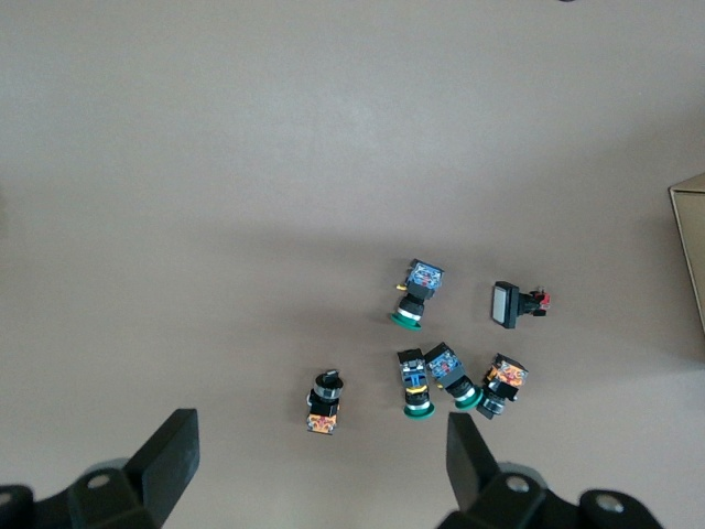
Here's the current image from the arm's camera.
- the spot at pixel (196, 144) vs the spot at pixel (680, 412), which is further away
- the spot at pixel (680, 412)
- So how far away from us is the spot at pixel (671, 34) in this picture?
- ~18.1 in
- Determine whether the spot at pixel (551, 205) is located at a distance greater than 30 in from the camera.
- no
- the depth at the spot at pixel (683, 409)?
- ~21.7 in
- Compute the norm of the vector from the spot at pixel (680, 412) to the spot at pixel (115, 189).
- ~29.9 in
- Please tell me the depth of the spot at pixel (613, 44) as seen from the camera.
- ~18.2 in
